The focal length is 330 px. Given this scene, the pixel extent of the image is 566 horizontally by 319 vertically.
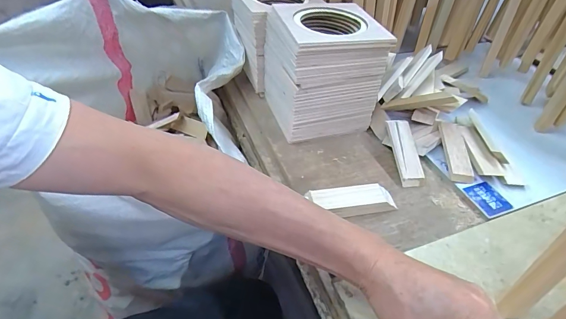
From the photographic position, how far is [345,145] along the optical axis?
465 mm

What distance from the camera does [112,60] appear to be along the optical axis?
61.0 centimetres

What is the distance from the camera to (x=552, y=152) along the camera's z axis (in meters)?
0.450

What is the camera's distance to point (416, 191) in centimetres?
40.4

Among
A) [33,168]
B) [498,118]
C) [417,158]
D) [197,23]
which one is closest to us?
[33,168]

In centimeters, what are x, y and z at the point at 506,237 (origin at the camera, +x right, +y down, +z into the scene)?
(23.7, 8.3, 34.1)

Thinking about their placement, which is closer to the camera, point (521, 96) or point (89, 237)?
point (89, 237)

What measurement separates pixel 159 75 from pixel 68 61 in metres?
0.189

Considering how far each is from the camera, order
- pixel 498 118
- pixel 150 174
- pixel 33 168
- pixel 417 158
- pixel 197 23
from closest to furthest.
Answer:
1. pixel 33 168
2. pixel 150 174
3. pixel 417 158
4. pixel 498 118
5. pixel 197 23

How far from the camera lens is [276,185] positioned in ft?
0.945

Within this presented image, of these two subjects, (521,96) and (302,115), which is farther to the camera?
(521,96)

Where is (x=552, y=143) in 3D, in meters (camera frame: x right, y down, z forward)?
(0.394, -0.023, 0.471)

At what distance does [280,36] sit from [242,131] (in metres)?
0.161

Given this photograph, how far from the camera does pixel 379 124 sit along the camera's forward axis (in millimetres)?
484

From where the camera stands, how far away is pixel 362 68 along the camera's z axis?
1.353 feet

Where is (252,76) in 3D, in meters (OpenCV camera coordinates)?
(-0.050, -0.136, 0.559)

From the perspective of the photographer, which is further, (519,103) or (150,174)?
(519,103)

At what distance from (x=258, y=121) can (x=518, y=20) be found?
0.471m

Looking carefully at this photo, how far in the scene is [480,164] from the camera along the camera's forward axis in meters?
0.408

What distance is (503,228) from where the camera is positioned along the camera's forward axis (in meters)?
0.351

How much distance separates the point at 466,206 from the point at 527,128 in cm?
22.5

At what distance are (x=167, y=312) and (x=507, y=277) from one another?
0.386 metres

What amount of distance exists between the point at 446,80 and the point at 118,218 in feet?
1.621
